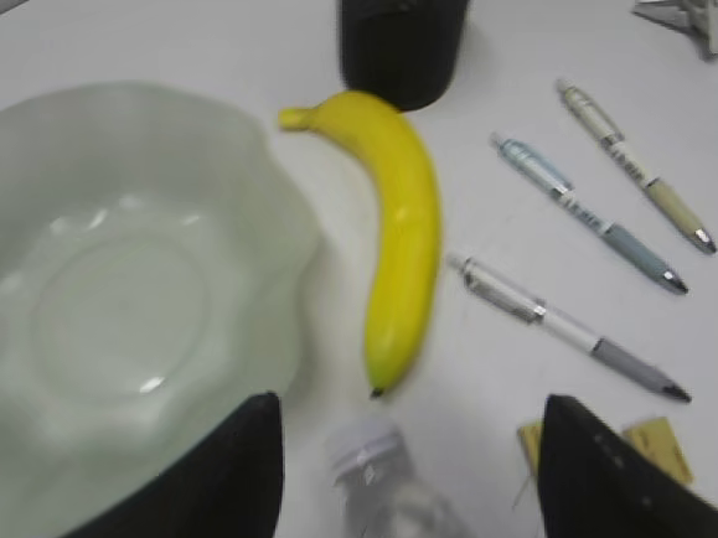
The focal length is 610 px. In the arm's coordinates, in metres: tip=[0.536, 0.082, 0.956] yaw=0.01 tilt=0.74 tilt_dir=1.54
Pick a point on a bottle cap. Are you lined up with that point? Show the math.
Bottle cap: pixel (361, 446)
Going straight down, the gripper lands at: (390, 486)
Offset right in the image ≈ -0.013 m
Offset up in the image ≈ 0.016 m
Image right, in the arm's axes = (cos(yaw), sin(yaw)) = (cos(0.01), sin(0.01)) = (1.000, 0.010)
Image up, in the arm's axes = (-sin(yaw), cos(yaw)) = (-0.010, 1.000)
Move = offset right × image right + offset up × image up = -0.013 × (1.000, 0.010) + 0.016 × (-0.010, 1.000) = (-0.013, 0.016) m
Goal = tip + move = (0.536, 0.082) + (-0.013, 0.016) = (0.523, 0.098) m
Distance to move = √((-0.013)² + 0.016²) = 0.021 m
Lined up (within 0.02 m)? 0.021 ≥ 0.02, so no
